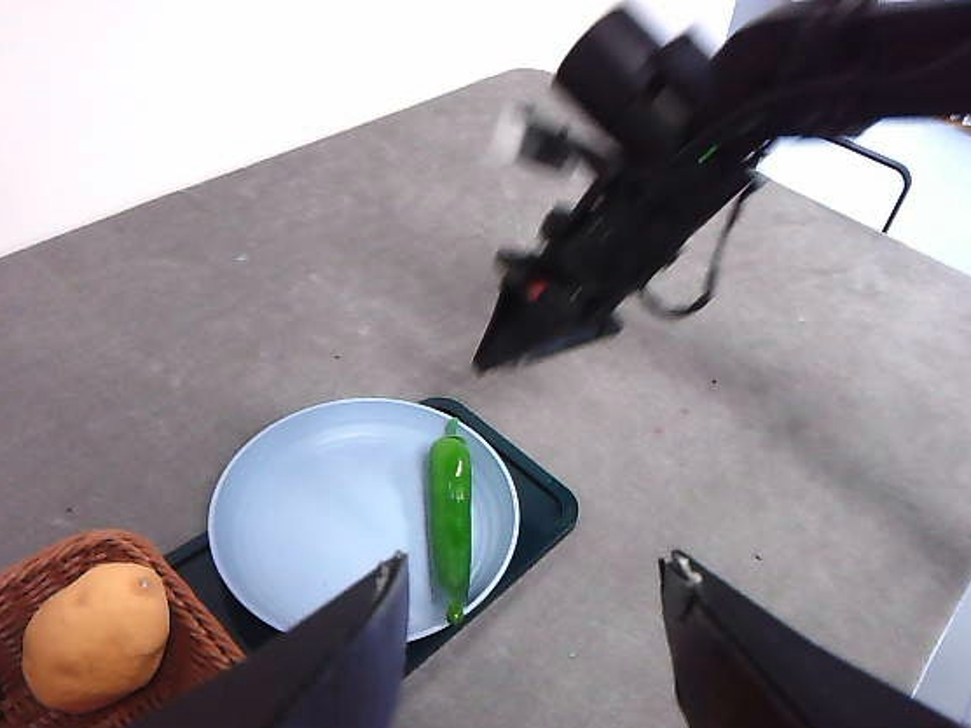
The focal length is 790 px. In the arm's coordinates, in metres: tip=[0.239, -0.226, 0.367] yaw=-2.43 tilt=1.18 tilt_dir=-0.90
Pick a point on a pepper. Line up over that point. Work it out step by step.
Pepper: pixel (451, 521)
Where the gripper would land: below the picture
Gap right in the picture ~ -0.027 m
Gap up in the picture ~ 0.276 m
Picture right, in the arm's axes = (cos(yaw), sin(yaw)) = (cos(-2.43), sin(-2.43)) = (-0.757, -0.653)
Picture up, in the arm's axes = (-sin(yaw), cos(yaw)) = (0.653, -0.757)
Move = gap right * picture right + gap up * picture up = -0.027 * (-0.757, -0.653) + 0.276 * (0.653, -0.757) = (0.201, -0.191) m
Target = tip + move = (0.239, -0.226) + (0.201, -0.191) = (0.440, -0.417) m
Length of the move = sqrt(0.201**2 + (-0.191)**2) = 0.277 m
Lined up before the move (within 0.02 m)? 0.277 >= 0.02, so no
